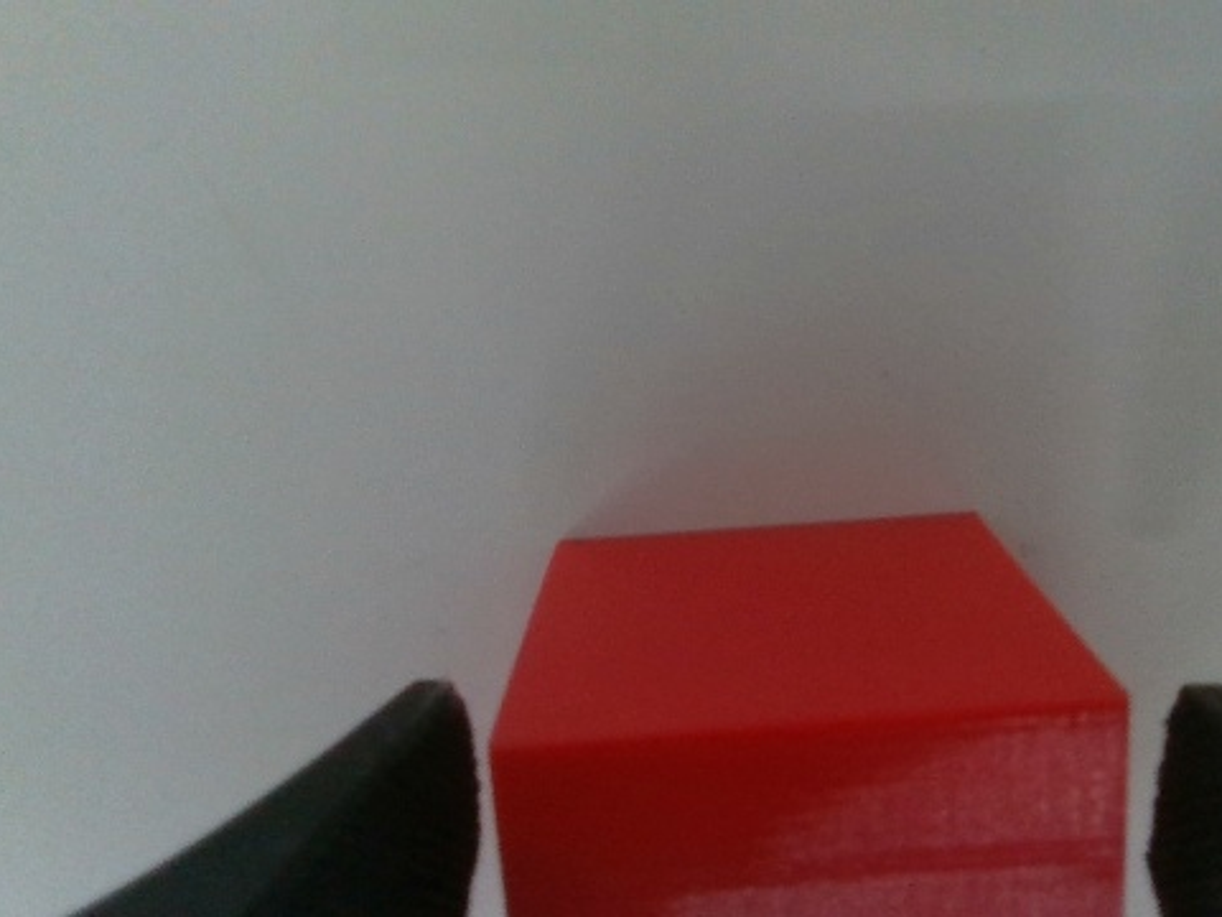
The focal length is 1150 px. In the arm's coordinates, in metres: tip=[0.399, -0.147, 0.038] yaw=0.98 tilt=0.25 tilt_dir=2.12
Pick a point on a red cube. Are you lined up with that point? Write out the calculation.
Red cube: pixel (798, 689)
Where the gripper would land: (813, 774)
Offset right in the picture: about -0.004 m
Offset up in the picture: about 0.015 m
Picture right, in the arm's axes = (cos(yaw), sin(yaw)) = (cos(0.98), sin(0.98)) = (0.557, 0.830)
Picture up, in the arm's axes = (-sin(yaw), cos(yaw)) = (-0.830, 0.557)
Move = offset right * picture right + offset up * picture up = -0.004 * (0.557, 0.830) + 0.015 * (-0.830, 0.557) = (-0.015, 0.005) m
Target = tip + move = (0.399, -0.147) + (-0.015, 0.005) = (0.384, -0.142) m
Distance to move = sqrt((-0.015)^2 + 0.005^2) = 0.016 m
Lined up (within 0.02 m)? 0.016 < 0.02, so yes
